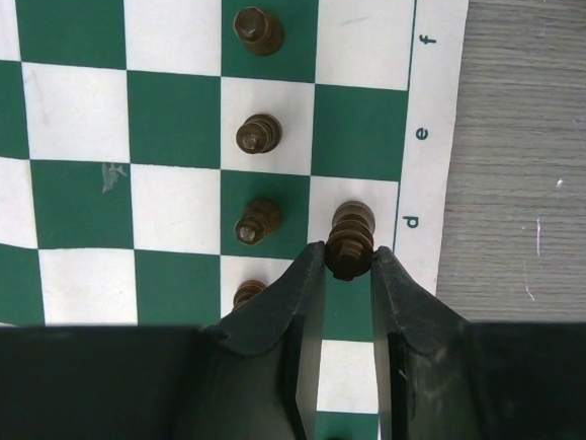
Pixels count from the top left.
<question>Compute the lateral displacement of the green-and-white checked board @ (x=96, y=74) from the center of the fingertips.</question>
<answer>About 98 mm left.</answer>
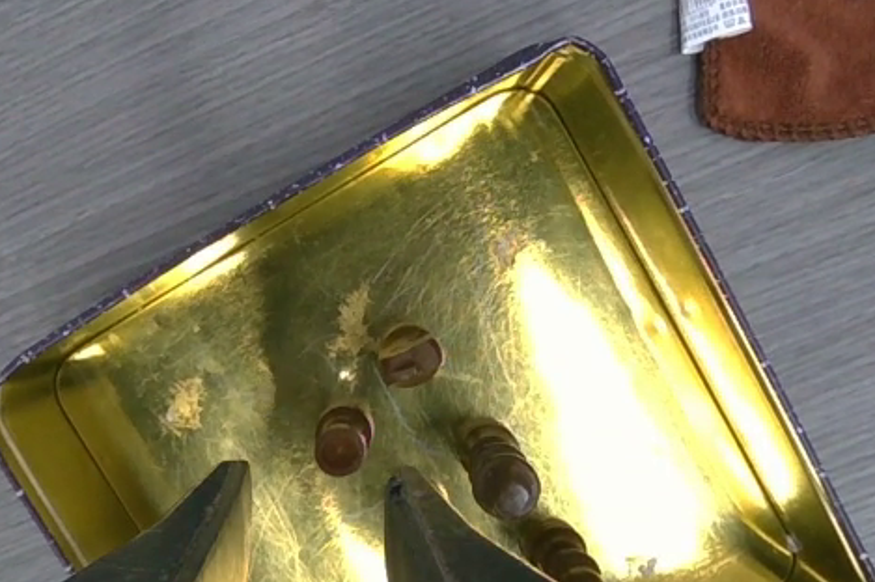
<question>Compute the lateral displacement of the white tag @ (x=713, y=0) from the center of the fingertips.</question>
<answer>About 107 mm right.</answer>
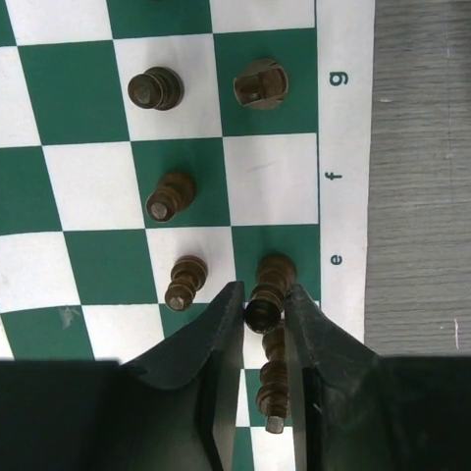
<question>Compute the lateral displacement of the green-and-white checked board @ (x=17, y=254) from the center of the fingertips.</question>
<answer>About 111 mm left.</answer>
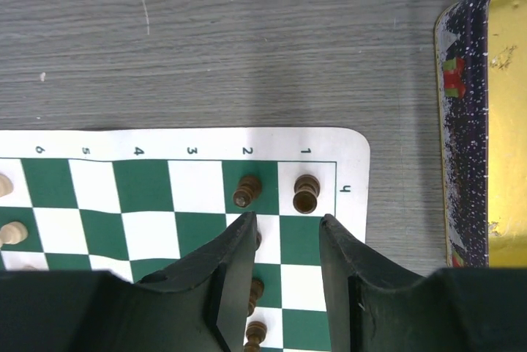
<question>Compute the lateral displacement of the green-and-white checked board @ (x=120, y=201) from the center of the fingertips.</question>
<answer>About 118 mm left.</answer>
